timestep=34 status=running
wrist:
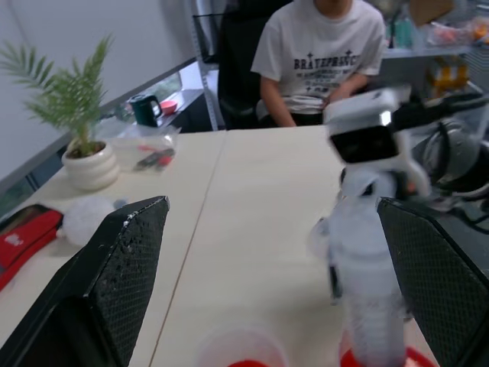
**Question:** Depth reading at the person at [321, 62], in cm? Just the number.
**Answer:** 114.3

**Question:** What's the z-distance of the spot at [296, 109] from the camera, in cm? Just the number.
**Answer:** 122.1

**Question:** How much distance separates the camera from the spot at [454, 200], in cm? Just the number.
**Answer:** 34.1

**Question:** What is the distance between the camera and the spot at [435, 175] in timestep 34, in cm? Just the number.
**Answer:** 29.4

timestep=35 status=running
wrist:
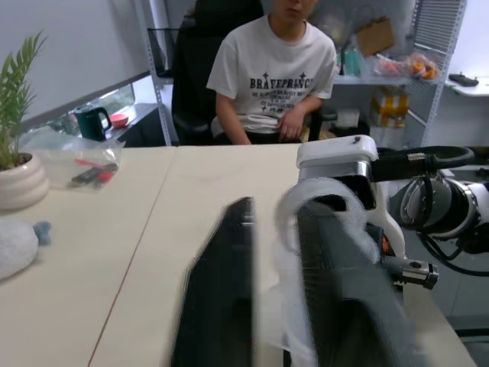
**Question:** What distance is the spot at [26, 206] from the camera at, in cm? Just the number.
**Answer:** 52.0

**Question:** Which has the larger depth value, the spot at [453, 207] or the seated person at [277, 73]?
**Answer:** seated person at [277, 73]

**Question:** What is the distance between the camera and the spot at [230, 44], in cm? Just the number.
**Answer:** 109.3

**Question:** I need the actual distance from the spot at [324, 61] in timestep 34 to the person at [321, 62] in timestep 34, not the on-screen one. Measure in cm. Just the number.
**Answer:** 1.2

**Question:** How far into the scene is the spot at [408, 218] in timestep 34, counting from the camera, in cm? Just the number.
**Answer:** 8.2

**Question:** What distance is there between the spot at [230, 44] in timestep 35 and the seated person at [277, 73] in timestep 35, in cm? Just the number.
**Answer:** 20.4

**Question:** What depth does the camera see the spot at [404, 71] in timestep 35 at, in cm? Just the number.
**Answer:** 151.0

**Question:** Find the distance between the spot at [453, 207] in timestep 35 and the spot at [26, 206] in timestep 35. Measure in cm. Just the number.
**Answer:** 62.7

